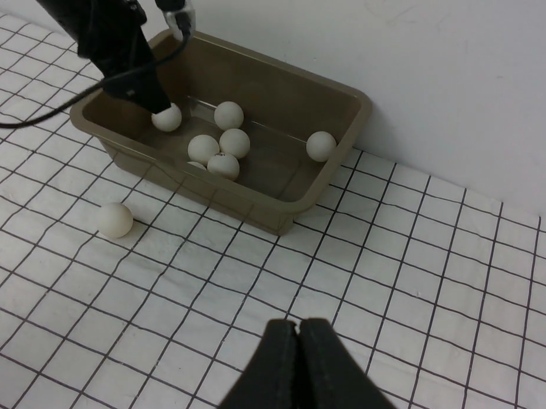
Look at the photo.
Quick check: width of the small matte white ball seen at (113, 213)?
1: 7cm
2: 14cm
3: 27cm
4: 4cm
4
